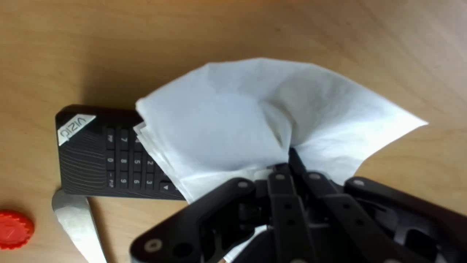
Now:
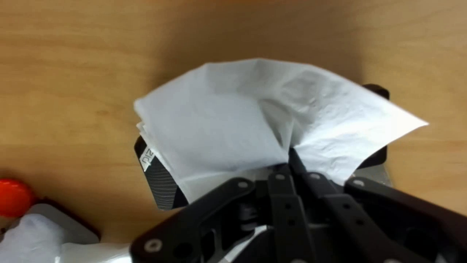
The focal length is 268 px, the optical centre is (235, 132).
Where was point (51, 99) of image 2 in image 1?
out of view
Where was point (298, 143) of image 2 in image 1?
moved
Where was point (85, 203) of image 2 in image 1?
out of view
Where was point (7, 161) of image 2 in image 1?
out of view
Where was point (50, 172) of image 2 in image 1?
out of view
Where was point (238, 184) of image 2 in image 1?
on the gripper
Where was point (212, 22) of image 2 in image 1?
out of view
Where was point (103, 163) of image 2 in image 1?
out of view
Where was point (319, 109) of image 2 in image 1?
moved
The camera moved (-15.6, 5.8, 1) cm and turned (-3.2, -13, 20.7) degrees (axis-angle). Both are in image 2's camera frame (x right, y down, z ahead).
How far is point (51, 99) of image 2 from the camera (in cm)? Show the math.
Match in image 1: out of view, so can't triangulate
Depth by eye ≈ 17.2 cm
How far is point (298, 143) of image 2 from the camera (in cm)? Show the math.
Match in image 1: it moved, so can't triangulate
Depth by eye ≈ 15.7 cm
